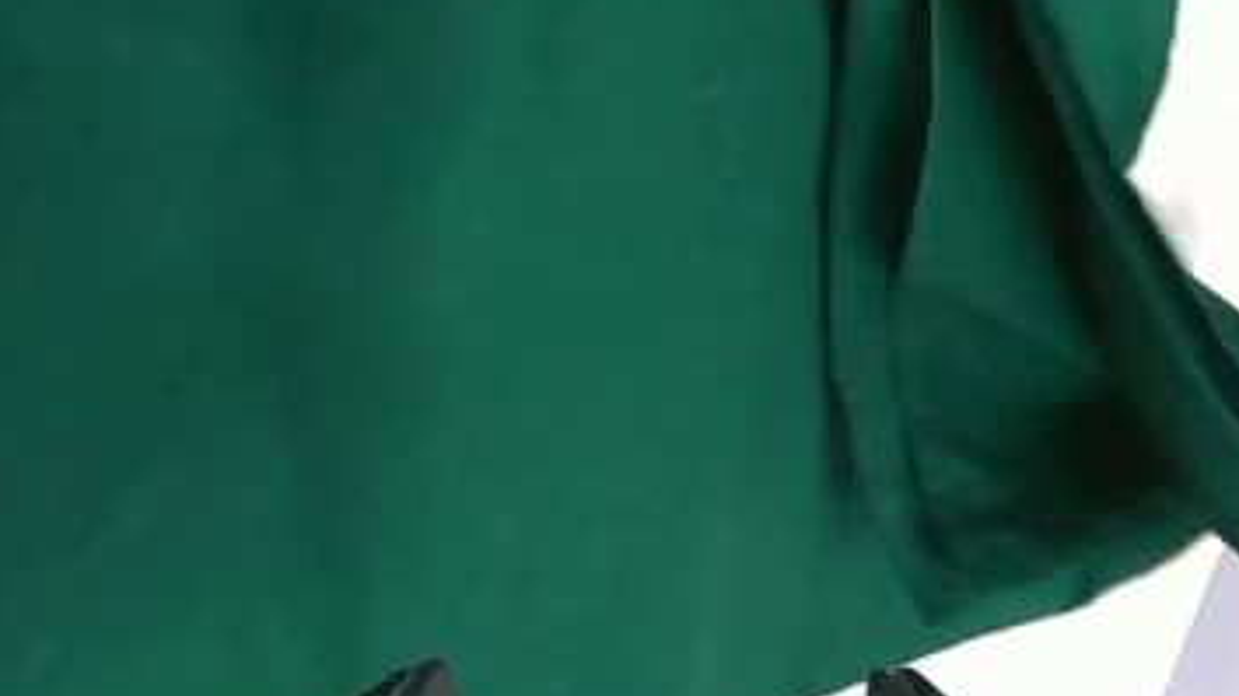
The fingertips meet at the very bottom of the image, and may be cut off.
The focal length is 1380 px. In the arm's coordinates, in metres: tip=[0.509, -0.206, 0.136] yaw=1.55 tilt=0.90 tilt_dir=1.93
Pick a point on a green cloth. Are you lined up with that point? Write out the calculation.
Green cloth: at (285, 183)
Going straight down, the gripper lands at: (139, 374)
Gap right in the picture ≈ 0.028 m
Gap up in the picture ≈ 0.024 m
Picture right, in the arm's axes = (cos(yaw), sin(yaw)) = (cos(1.55), sin(1.55)) = (0.021, 1.000)
Picture up, in the arm's axes = (-sin(yaw), cos(yaw)) = (-1.000, 0.021)
Move = gap right × picture right + gap up × picture up = 0.028 × (0.021, 1.000) + 0.024 × (-1.000, 0.021) = (-0.023, 0.029) m
Goal = tip + move = (0.509, -0.206) + (-0.023, 0.029) = (0.486, -0.177) m
Distance to move = √((-0.023)² + 0.029²) = 0.037 m
Lined up (within 0.02 m)? 0.037 ≥ 0.02, so no
